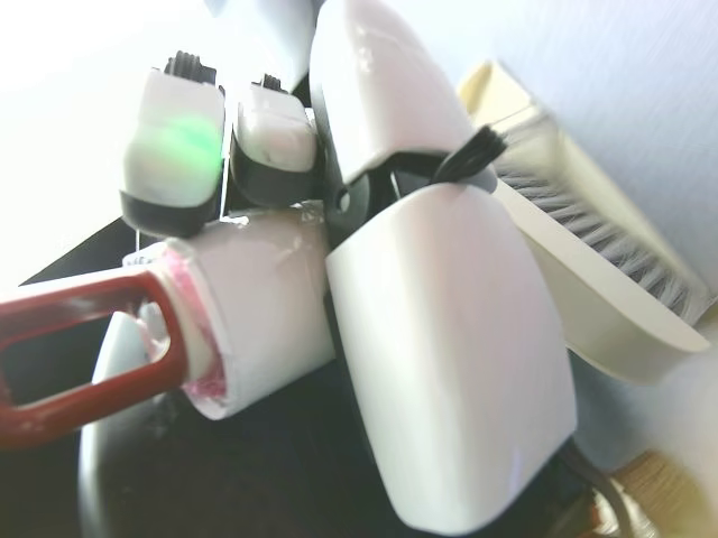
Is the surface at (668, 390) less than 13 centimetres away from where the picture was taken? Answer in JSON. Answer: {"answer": false}
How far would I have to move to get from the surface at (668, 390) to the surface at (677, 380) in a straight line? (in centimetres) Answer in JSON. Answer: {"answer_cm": 2.0}
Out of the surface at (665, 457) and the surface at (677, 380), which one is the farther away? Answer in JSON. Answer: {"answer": "surface at (665, 457)"}
